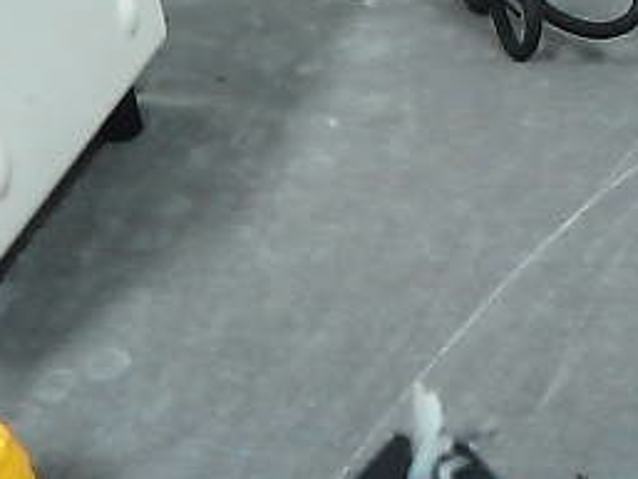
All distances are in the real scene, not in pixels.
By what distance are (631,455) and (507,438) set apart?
3.3cm

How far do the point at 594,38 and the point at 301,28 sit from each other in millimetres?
154

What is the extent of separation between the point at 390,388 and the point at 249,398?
41 mm

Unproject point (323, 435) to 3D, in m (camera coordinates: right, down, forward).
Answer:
(0.001, 0.054, 0.309)

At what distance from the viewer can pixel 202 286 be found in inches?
14.88

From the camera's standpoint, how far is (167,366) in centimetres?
34.4

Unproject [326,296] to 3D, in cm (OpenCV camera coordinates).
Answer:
(0.2, 1.9, 36.3)

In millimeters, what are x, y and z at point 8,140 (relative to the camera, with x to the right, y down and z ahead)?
(-94, -30, 353)

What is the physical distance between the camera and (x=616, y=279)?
1.145 feet

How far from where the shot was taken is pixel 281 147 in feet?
1.491

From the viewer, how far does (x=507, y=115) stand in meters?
0.454

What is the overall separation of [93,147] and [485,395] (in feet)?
0.746

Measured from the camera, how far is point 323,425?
0.313 meters

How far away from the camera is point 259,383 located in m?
0.331

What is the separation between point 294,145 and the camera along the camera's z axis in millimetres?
455

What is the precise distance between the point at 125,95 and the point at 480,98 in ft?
0.480

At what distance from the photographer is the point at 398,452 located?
0.119 meters

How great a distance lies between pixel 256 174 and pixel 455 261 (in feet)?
0.337
